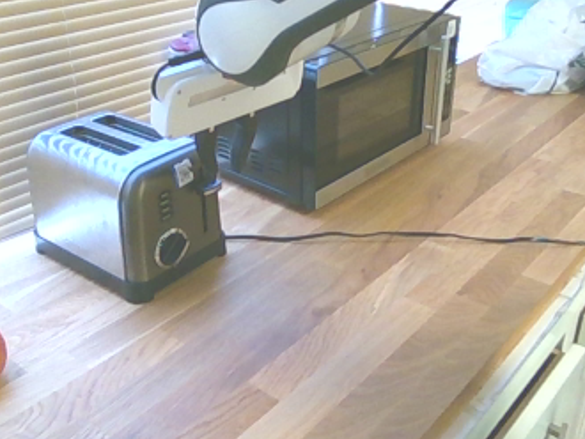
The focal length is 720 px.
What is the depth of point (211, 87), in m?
0.799
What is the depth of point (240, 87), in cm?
82.9
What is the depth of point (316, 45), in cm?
67.6
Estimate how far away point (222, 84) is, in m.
0.807
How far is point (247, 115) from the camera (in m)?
0.875
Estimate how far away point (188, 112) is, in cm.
79.4
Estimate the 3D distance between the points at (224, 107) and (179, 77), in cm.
7.7
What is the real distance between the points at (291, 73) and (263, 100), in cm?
4.8
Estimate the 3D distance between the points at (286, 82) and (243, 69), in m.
0.241
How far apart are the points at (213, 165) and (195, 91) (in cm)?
12.8
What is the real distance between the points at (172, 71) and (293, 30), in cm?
21.2
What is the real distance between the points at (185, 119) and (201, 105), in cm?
2.4
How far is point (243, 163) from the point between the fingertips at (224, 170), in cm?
2.7
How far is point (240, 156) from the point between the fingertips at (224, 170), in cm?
2.8
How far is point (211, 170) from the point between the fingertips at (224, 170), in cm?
3.5
